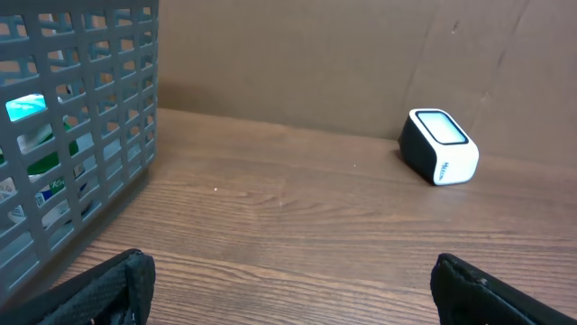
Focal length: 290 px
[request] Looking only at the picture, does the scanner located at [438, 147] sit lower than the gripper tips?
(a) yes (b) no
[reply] (b) no
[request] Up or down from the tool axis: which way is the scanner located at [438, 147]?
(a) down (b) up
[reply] (a) down
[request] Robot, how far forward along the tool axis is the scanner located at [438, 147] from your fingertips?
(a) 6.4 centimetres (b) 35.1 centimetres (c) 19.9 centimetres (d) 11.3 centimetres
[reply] (b) 35.1 centimetres
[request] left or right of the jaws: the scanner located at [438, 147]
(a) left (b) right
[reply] (b) right
